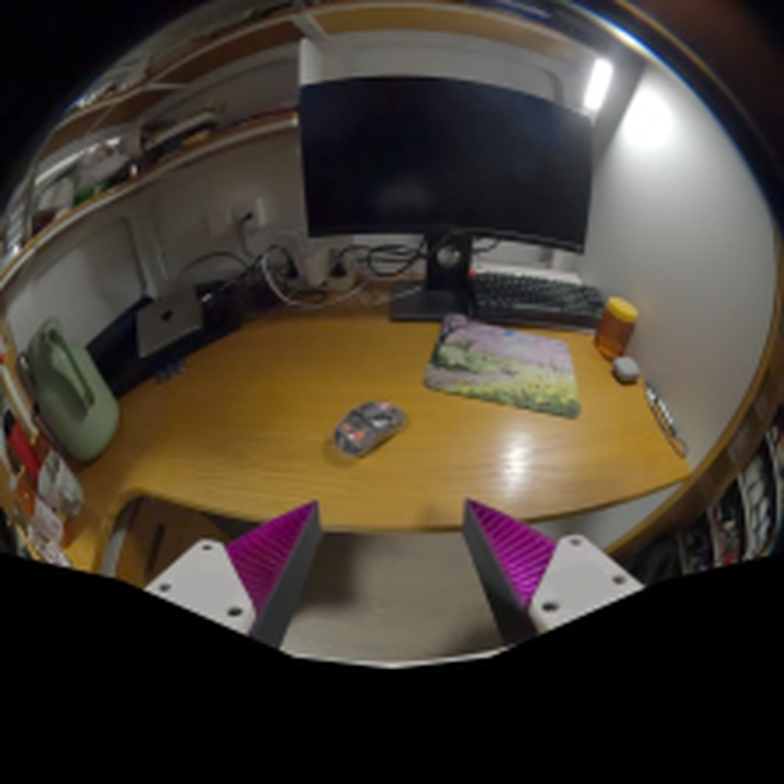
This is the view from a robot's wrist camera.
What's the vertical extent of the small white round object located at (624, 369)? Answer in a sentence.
It's 3.3 centimeters tall.
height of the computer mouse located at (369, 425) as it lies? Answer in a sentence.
Its top is 3.3 centimeters up.
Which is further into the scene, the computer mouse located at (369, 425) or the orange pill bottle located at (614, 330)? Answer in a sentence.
The more distant is the orange pill bottle.
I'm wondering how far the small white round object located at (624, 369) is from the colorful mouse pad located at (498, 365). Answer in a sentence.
They're about 27.1 centimeters apart.
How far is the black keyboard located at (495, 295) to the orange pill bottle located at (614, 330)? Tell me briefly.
About 27.0 centimeters.
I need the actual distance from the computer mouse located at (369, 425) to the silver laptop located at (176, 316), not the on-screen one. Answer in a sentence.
I get 56.6 centimeters.
